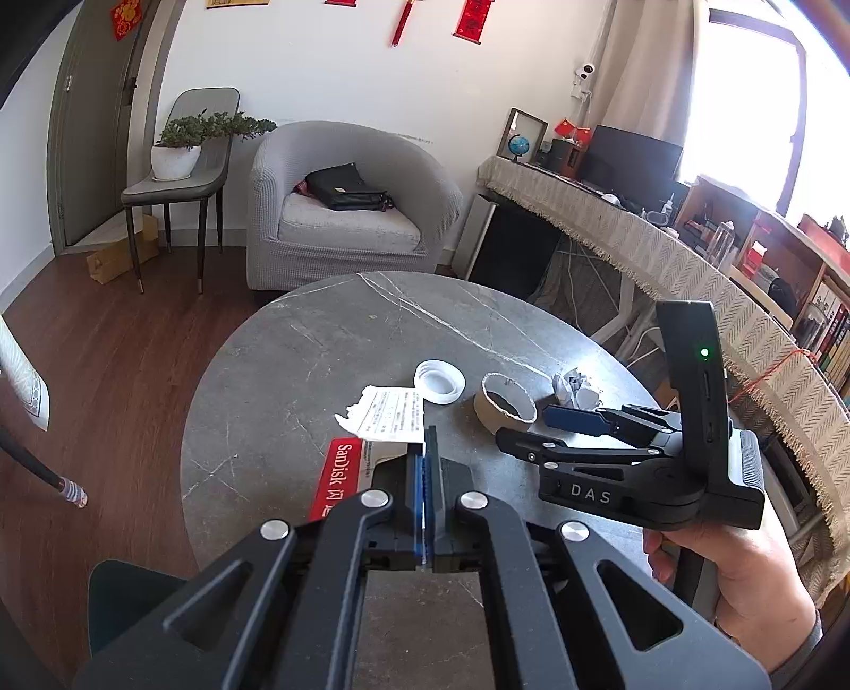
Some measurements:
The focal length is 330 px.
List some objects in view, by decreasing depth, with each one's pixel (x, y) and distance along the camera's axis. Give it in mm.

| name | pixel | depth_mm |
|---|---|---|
| small blue globe | [518, 145] | 1386 |
| black leather bag | [340, 188] | 1104 |
| black computer monitor | [639, 170] | 1068 |
| gray chair | [294, 241] | 926 |
| white plastic lid | [438, 381] | 267 |

